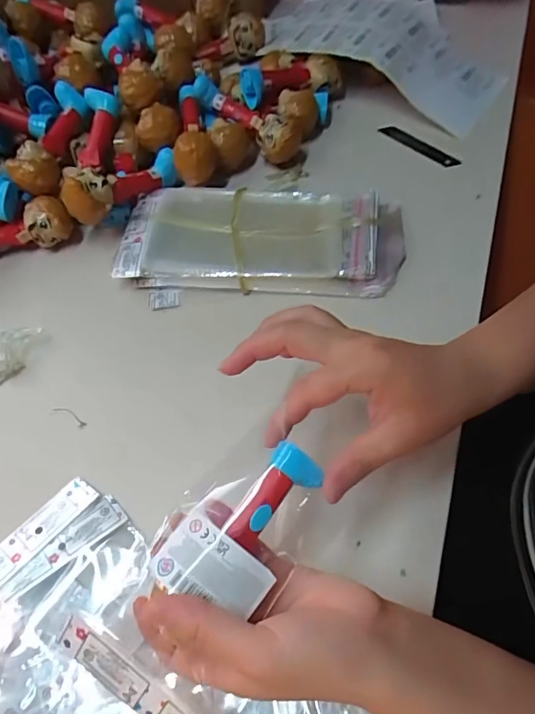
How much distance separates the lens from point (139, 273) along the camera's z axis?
1.512 feet

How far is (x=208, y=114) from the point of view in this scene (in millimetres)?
574

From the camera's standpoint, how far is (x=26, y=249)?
50.7 centimetres

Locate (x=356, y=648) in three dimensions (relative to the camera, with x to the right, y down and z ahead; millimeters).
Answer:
(43, 140, 202)

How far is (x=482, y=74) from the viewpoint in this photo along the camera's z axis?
0.63m

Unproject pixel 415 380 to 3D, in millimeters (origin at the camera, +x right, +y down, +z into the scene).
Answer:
(86, 16, 271)

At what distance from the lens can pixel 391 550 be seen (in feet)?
1.02

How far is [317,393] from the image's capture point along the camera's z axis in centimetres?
27.2

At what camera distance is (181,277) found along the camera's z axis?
0.46 m

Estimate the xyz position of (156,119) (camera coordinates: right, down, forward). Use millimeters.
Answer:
(-113, -234, 519)

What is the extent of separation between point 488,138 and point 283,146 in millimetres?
243

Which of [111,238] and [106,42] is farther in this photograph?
[106,42]

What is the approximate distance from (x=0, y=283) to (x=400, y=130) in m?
0.47

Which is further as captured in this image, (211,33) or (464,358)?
(211,33)

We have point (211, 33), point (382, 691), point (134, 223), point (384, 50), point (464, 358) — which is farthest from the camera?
point (211, 33)

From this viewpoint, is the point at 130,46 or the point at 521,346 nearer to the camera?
the point at 521,346

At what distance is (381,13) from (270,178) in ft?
0.94

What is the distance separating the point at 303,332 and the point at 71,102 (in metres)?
0.42

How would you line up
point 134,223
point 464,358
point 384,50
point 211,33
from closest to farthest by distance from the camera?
point 464,358
point 134,223
point 384,50
point 211,33

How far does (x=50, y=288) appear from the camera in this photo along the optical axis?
18.48 inches

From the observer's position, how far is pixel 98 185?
0.47 meters

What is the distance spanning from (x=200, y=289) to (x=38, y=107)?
0.933 feet

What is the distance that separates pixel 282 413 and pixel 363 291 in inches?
8.10
